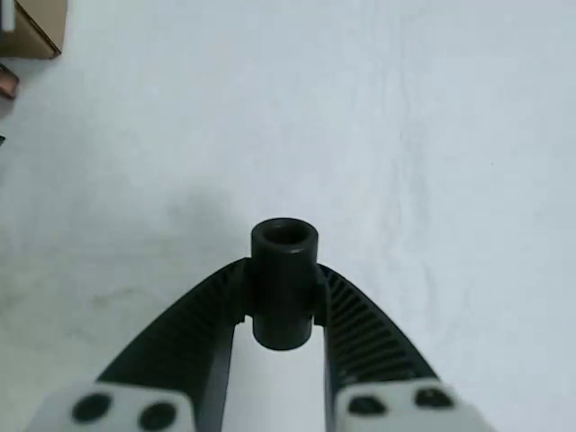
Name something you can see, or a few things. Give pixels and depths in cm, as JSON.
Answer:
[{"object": "sleeve", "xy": [285, 247], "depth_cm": 11.4}]

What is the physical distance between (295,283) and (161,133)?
102mm

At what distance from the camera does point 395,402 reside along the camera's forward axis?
0.243 ft

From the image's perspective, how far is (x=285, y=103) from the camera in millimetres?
187

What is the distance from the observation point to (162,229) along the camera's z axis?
172mm

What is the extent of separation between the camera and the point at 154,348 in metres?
0.090

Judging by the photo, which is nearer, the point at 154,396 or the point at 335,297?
the point at 154,396

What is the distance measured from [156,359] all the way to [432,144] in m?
0.150

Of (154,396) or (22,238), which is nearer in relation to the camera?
(154,396)

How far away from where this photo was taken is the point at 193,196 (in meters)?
0.175

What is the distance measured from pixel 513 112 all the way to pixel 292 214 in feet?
0.381

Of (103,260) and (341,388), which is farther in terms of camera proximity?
(103,260)

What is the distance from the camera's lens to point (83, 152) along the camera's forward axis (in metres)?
0.176

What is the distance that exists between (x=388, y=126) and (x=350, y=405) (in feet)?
0.459

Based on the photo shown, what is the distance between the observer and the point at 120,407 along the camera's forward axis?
71mm

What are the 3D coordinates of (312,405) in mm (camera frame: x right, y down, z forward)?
(7, 76, 163)

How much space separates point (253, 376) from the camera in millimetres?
164

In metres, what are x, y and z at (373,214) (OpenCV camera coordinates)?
(0.034, -0.001, 0.179)
